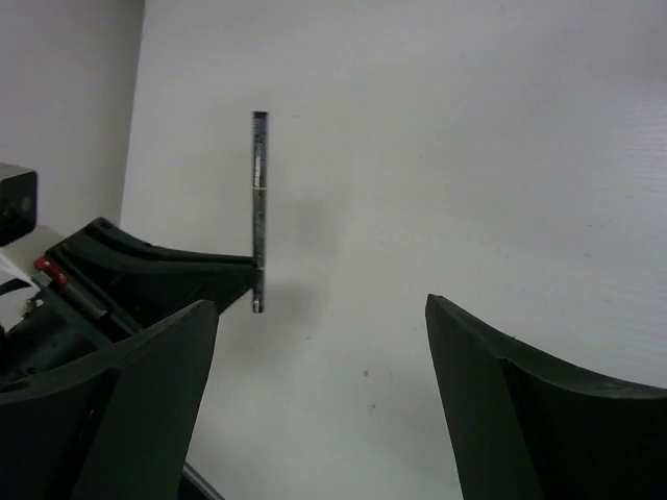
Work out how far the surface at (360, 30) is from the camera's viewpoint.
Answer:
The depth is 0.354m.
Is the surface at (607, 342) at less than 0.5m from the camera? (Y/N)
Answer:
Y
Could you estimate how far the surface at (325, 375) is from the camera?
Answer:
Roughly 0.364m from the viewpoint.
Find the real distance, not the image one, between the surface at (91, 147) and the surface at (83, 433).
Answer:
They're about 0.737m apart.
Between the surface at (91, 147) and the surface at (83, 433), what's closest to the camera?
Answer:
The surface at (83, 433) is closer.
